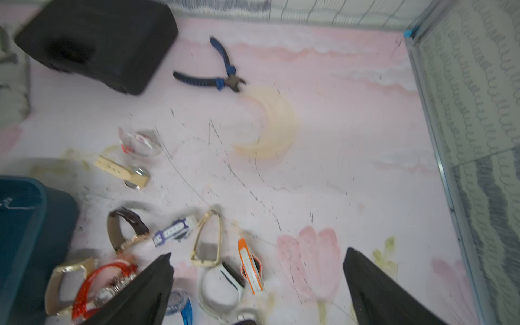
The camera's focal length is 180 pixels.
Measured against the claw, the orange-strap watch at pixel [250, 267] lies left.
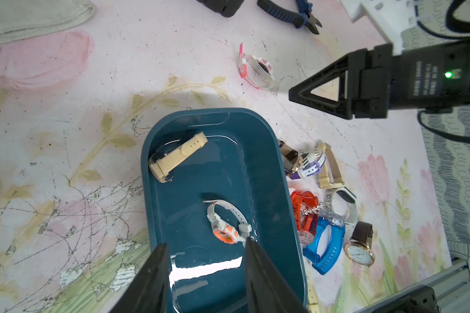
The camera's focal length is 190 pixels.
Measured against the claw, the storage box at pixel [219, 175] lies right.
